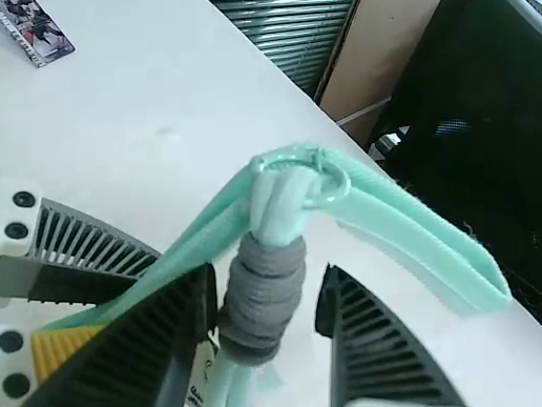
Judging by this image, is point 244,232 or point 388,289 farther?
point 388,289

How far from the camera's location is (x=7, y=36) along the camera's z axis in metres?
0.46

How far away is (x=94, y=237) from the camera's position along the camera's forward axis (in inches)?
5.59

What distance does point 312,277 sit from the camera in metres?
0.39

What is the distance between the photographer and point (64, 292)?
0.462ft

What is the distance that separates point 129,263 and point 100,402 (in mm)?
70

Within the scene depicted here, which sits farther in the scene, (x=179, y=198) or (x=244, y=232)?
(x=179, y=198)

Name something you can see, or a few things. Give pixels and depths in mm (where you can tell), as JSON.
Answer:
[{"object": "black mesh chair", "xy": [500, 116]}, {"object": "printed flat strip", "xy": [16, 20], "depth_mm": 433}]

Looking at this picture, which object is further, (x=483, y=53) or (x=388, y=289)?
(x=483, y=53)

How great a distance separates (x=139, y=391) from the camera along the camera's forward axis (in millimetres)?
86

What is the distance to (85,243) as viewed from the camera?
0.457 ft

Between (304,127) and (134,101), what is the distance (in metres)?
0.18

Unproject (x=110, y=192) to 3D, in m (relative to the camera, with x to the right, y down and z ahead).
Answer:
(-0.129, -0.008, 0.379)

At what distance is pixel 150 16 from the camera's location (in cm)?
56.3

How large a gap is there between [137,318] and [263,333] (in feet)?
0.11

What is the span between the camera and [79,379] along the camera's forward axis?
8.7cm

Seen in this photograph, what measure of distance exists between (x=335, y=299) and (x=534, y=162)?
1.737ft

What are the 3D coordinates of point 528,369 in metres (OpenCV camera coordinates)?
(0.217, 0.140, 0.403)
